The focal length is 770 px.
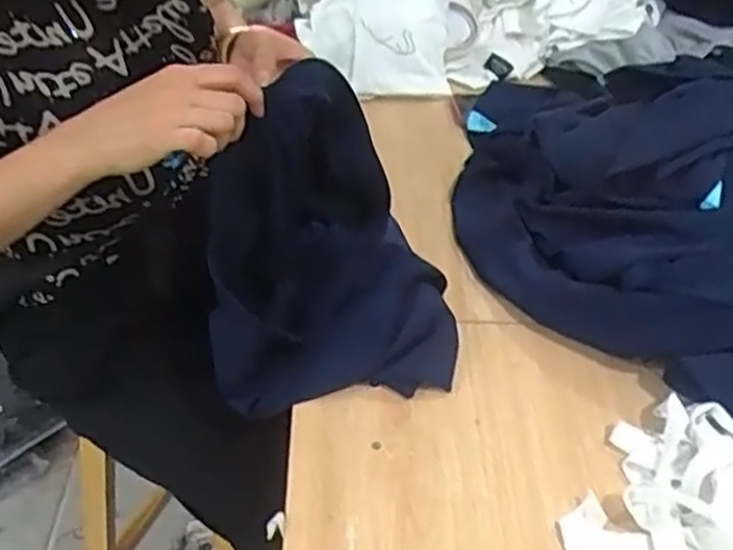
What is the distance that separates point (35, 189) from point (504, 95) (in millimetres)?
694

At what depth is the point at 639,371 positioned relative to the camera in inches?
27.92

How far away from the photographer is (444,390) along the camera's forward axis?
2.242 ft

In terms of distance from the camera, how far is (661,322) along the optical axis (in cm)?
68.9

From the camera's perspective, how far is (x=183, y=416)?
0.704 m

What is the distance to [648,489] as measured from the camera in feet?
1.964

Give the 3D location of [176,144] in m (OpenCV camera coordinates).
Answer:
(-0.129, -0.089, 0.526)

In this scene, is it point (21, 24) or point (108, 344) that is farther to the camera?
point (108, 344)

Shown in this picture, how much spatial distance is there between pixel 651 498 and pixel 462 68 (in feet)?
2.331

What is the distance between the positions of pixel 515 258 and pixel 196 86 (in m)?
0.385

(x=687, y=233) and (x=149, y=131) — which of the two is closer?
(x=149, y=131)

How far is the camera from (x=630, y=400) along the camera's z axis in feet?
2.256

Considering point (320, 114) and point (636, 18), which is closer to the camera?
point (320, 114)

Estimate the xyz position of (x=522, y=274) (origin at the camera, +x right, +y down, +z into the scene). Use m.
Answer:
(0.157, -0.001, 0.780)

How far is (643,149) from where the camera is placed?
753mm

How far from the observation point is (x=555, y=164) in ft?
2.642

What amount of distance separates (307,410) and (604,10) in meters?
0.755

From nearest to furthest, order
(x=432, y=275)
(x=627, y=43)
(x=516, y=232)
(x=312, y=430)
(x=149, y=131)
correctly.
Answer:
(x=149, y=131) → (x=312, y=430) → (x=432, y=275) → (x=516, y=232) → (x=627, y=43)

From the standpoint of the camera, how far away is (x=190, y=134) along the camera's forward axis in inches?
20.48

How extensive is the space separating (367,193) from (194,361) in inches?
9.29

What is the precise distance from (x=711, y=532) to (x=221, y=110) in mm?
471

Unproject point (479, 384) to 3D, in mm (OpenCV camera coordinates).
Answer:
(102, 99, 699)

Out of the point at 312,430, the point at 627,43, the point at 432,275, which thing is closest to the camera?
the point at 312,430
